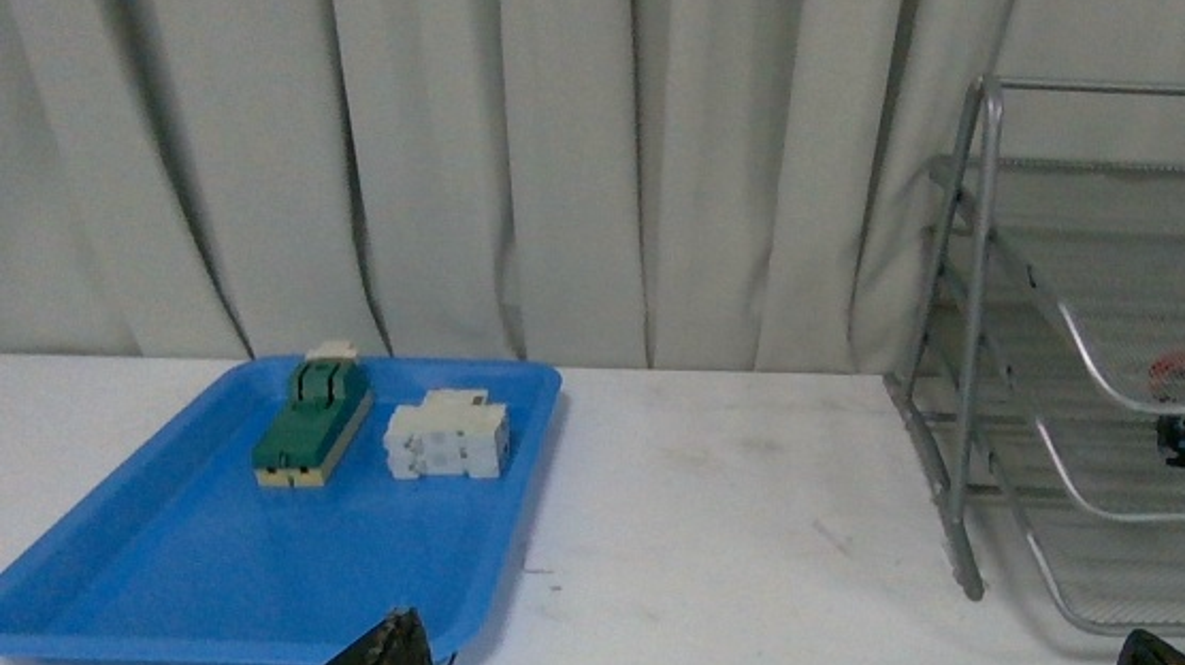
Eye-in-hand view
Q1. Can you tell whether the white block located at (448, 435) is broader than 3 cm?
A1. Yes

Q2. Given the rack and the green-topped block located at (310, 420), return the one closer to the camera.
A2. The closer one is the rack.

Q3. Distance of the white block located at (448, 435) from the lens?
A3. Roughly 56.9 cm from the viewpoint.

